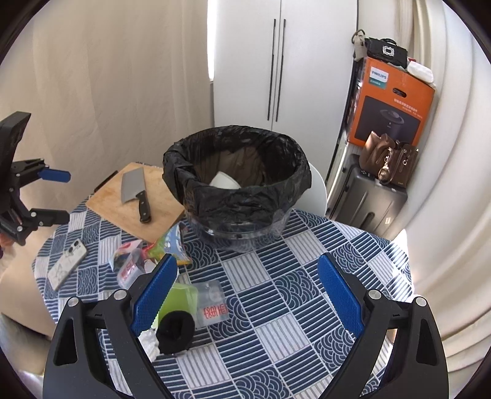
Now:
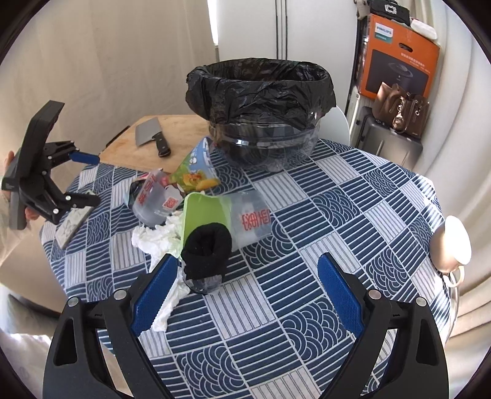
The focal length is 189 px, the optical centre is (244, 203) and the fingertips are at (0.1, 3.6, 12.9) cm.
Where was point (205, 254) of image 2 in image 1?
[174, 336]
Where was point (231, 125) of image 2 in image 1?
[200, 218]
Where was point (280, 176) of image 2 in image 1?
[248, 257]
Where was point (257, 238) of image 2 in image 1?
[218, 321]
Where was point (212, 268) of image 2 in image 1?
[178, 347]
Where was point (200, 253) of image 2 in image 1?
[170, 335]
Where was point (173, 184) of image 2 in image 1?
[151, 259]
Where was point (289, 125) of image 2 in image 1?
[254, 224]
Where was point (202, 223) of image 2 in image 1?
[173, 310]
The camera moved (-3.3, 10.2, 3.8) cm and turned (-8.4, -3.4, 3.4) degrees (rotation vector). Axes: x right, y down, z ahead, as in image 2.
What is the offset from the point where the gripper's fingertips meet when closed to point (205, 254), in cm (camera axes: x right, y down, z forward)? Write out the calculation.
In image 1: (174, 336)
Lens distortion: too large to triangulate
Depth ≈ 19.3 cm
Right of the camera ≈ -4.2 cm
Down from the camera ≈ 5.4 cm
From the fingertips = (right, down, depth) - fingertips = (-4.2, 5.4, 19.3) - (0.1, 3.6, 12.9) = (-4.3, 1.8, 6.4) cm
Would closing now pinch that exact spot? no
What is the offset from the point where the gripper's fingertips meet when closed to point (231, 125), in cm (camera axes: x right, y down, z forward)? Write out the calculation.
In image 1: (200, 218)
Lens distortion: too large to triangulate
Depth ≈ 27.0 cm
Right of the camera ≈ -2.0 cm
Down from the camera ≈ -11.9 cm
From the fingertips = (right, down, depth) - fingertips = (-2.0, -11.9, 27.0) - (0.1, 3.6, 12.9) = (-2.1, -15.5, 14.1) cm
Would closing now pinch that exact spot? no
